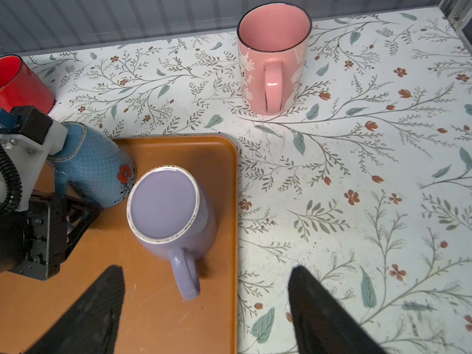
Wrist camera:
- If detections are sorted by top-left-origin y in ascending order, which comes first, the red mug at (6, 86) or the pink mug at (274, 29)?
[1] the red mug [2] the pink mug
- [2] the pink mug
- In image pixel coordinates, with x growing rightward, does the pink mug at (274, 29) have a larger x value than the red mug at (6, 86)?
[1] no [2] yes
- [2] yes
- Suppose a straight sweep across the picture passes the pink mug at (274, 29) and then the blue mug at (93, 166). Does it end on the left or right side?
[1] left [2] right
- [1] left
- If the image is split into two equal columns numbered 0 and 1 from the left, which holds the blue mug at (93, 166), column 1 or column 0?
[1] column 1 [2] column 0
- [2] column 0
